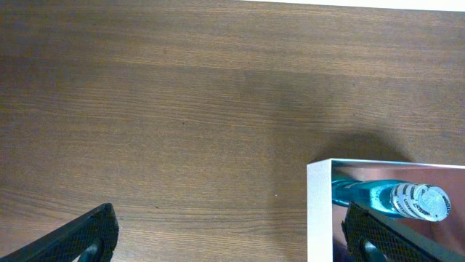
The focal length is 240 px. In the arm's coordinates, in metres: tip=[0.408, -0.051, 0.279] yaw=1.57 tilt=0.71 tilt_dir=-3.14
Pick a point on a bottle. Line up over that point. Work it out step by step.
Bottle: at (402, 199)
Where the gripper would land: (233, 198)
Error right in the image ≈ 0.164 m
Error up in the image ≈ 0.004 m
Image right, in the arm's axes = (cos(yaw), sin(yaw)) = (cos(1.57), sin(1.57)) = (0.001, 1.000)
Image up, in the arm's axes = (-sin(yaw), cos(yaw)) = (-1.000, 0.001)
Move = error right × image right + error up × image up = 0.164 × (0.001, 1.000) + 0.004 × (-1.000, 0.001) = (-0.004, 0.164) m
New position = tip + move = (0.408, -0.051) + (-0.004, 0.164) = (0.404, 0.113) m
Distance to move = √((-0.004)² + 0.164²) = 0.164 m
Already lined up (within 0.02 m)? 0.164 ≥ 0.02, so no
